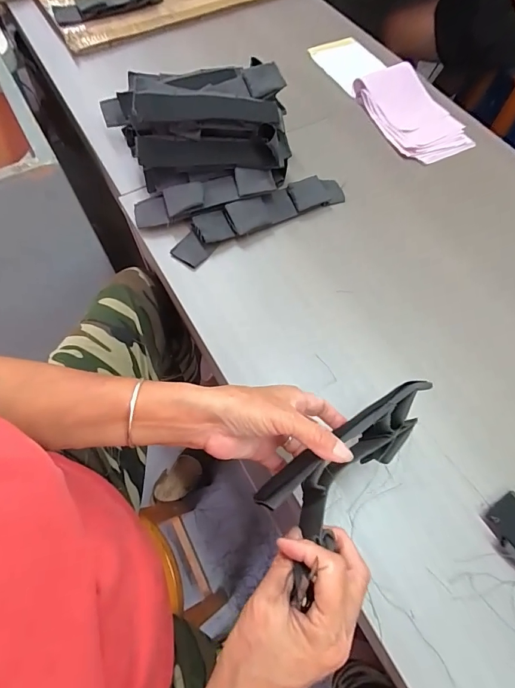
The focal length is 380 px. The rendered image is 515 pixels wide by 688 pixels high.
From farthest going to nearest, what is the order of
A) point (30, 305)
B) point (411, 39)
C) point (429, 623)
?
point (411, 39)
point (30, 305)
point (429, 623)

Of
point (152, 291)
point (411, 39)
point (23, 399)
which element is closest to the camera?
point (23, 399)

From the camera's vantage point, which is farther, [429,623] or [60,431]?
[429,623]

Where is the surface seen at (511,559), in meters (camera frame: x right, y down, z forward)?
(0.235, 0.199, 0.352)

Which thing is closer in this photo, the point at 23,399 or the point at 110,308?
the point at 23,399

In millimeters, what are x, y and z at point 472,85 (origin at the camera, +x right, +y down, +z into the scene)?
(631, -758, 1110)

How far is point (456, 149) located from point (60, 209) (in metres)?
0.654

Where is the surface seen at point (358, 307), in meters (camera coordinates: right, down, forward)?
(0.128, -0.046, 0.480)

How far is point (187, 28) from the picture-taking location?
0.768 meters

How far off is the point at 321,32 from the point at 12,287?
76.8cm

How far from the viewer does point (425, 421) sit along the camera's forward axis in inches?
16.49

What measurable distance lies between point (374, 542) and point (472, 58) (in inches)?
51.00

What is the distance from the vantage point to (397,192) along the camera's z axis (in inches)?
21.30

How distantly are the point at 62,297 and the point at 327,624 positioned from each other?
2.102 ft

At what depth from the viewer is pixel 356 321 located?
0.474 meters

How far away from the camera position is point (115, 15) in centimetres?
73.8

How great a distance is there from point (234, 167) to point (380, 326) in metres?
0.293

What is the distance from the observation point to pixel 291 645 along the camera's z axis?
22.6 centimetres

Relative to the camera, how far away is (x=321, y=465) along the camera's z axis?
28.9cm

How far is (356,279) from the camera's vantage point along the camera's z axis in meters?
0.492

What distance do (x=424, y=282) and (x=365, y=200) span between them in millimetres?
162

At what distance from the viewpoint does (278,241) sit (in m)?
0.527

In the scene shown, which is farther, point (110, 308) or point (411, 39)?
point (411, 39)
